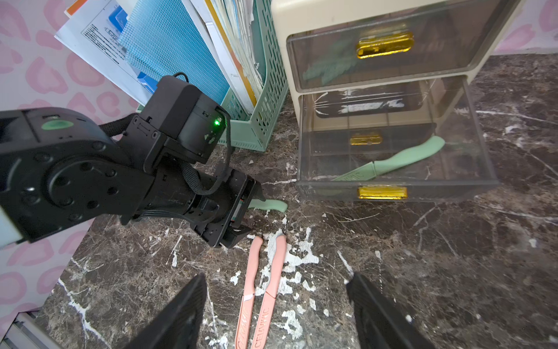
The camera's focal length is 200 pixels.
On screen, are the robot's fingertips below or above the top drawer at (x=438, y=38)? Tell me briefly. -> The robot's fingertips appear below the top drawer at (x=438, y=38) in the image.
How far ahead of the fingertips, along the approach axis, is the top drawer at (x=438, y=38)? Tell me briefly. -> 6.2 inches or so.
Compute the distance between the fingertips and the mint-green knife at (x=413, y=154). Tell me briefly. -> 9.8 inches in a straight line.
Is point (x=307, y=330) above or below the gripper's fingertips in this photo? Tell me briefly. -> In the photo, point (x=307, y=330) is below the gripper's fingertips.
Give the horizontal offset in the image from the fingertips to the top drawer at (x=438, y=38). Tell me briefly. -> Something like 5.9 inches right.
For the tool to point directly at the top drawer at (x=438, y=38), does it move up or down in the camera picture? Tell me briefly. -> That's a move up.
